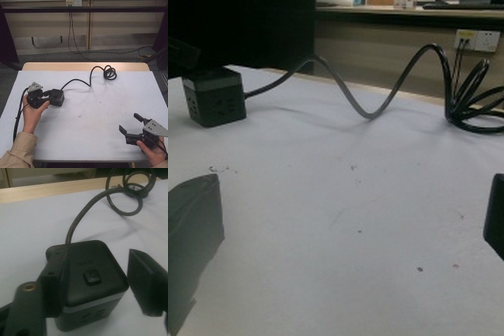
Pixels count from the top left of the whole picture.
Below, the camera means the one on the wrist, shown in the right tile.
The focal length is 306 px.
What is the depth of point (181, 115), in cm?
40.5
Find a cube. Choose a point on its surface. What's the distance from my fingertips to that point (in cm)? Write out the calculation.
Where the fingertips would meet: pixel (349, 185), depth ≈ 11.2 cm
Cube: pixel (213, 95), depth ≈ 35.3 cm
Ahead = object depth - fingertip depth = 35.3 - 11.2 = 24.1 cm
Right of the fingertips ≈ -13.9 cm
Down from the fingertips ≈ -9.0 cm
Distance = √(ahead² + right² + down²) = √(24.1² + (-13.9)² + (-9.0)²) = 29.2 cm
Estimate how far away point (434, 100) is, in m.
0.50
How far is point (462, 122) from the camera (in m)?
0.36
